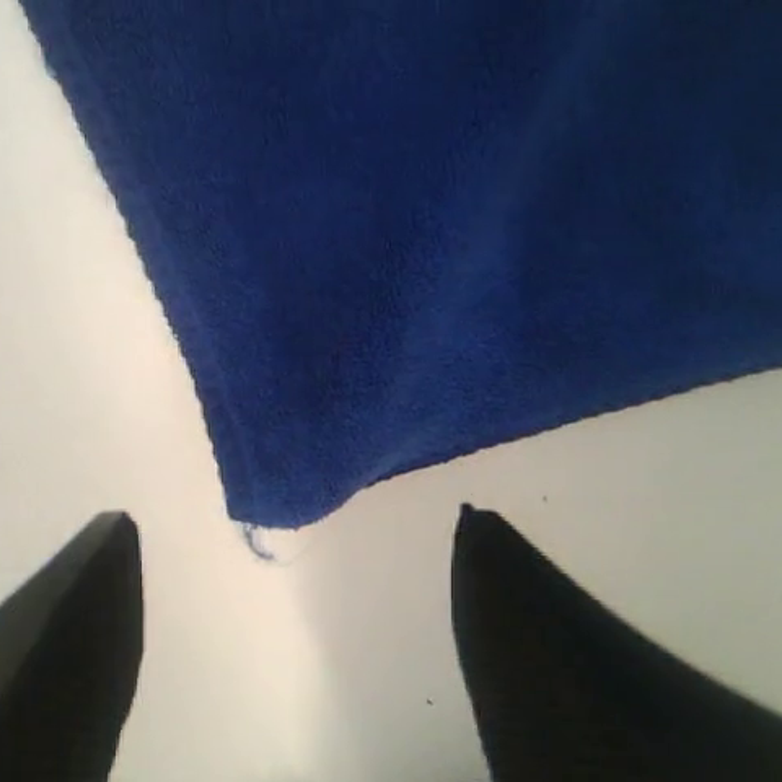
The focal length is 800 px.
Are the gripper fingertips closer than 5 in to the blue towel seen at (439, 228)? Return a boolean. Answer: True
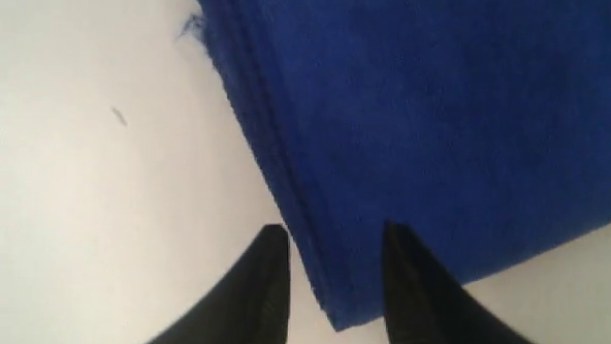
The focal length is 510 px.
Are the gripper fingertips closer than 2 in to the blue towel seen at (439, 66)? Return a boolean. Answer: False
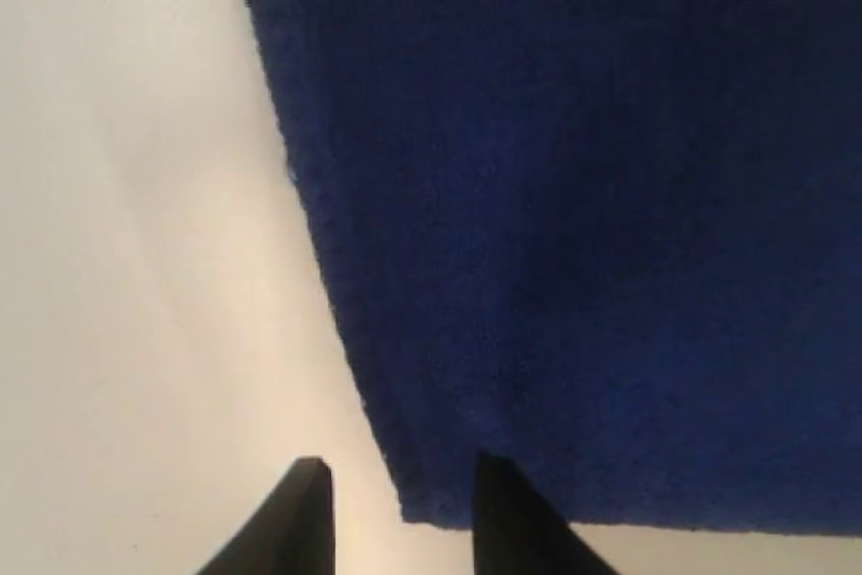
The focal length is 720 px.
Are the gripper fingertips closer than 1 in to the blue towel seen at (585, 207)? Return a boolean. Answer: False
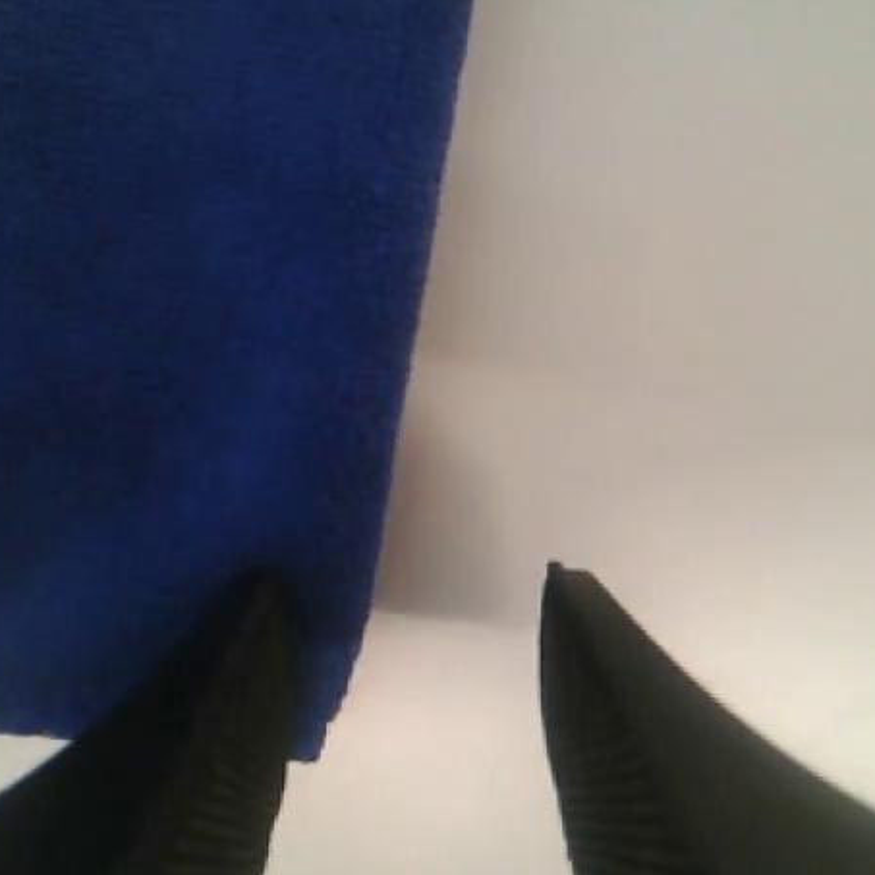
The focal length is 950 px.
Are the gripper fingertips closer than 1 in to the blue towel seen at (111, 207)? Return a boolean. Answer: False
